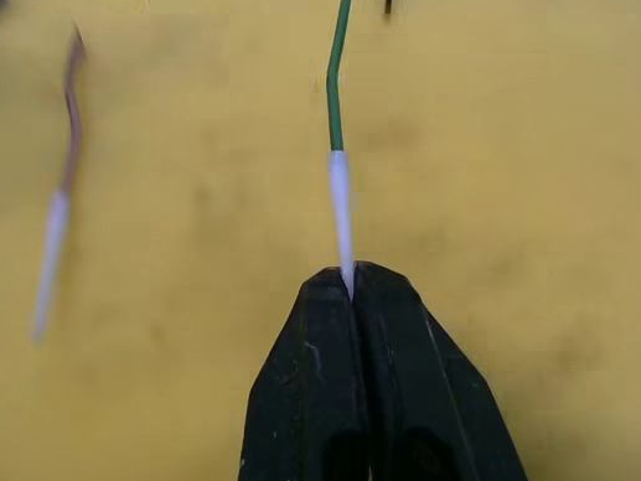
depth from camera for the spot at 361,414 Answer: 6.3 cm
depth from camera for the spot at 192,26 Answer: 19.3 cm
Give me the range from the camera to the spot at 56,389. Answer: 11.5 cm
Estimate how far from the lens the spot at 223,254 is. Answer: 13.5 cm
What is the direct line distance between the spot at 192,26 and the spot at 223,254? Answer: 11.0 cm
